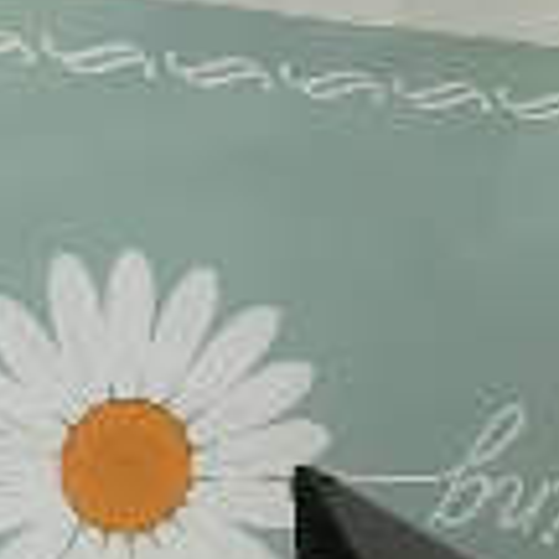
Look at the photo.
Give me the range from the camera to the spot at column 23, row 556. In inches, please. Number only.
12.9
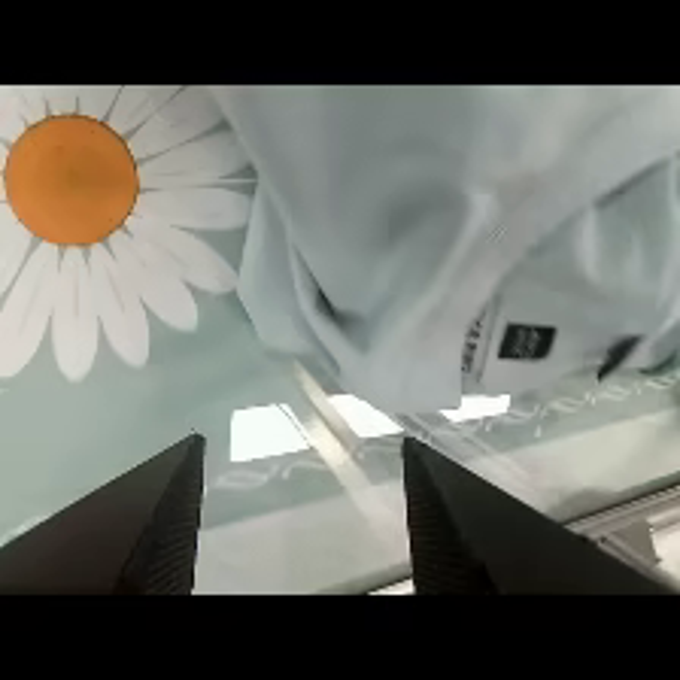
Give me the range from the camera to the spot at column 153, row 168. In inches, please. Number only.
9.1
